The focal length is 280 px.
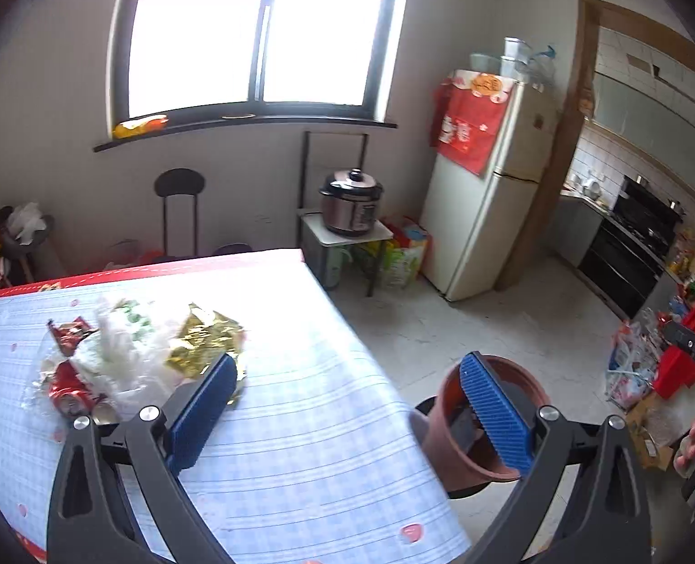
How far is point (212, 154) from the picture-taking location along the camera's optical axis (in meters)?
1.08

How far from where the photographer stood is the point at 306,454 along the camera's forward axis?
28.9 cm

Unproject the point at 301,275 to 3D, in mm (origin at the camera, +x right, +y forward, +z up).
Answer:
(-90, 549, 13)

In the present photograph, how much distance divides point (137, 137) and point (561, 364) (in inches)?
102.31

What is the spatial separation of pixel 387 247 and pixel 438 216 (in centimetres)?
39.3

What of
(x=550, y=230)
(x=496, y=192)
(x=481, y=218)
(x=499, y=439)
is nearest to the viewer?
(x=499, y=439)

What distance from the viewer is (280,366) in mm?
386

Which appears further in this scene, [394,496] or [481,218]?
[481,218]

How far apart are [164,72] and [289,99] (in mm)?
680

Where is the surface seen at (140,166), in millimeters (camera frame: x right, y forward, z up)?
(-930, 914, 512)

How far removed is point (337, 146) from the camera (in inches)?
52.94

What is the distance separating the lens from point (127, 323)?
266 millimetres

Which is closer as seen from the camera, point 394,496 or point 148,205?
point 394,496

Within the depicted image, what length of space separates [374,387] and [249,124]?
121.9 cm

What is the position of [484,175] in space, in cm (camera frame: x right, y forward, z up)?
(69.4, 122.2, 54.1)

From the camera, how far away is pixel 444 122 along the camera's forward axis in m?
1.34

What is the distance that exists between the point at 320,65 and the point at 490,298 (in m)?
1.82

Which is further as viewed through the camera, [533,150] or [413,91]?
[413,91]

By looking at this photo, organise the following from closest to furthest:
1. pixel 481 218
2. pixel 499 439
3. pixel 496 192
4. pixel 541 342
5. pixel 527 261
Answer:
1. pixel 499 439
2. pixel 496 192
3. pixel 481 218
4. pixel 541 342
5. pixel 527 261

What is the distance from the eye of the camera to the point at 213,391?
87 mm

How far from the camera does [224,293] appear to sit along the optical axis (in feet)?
1.59

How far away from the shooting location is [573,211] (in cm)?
216.8

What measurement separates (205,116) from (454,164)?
4.362 ft
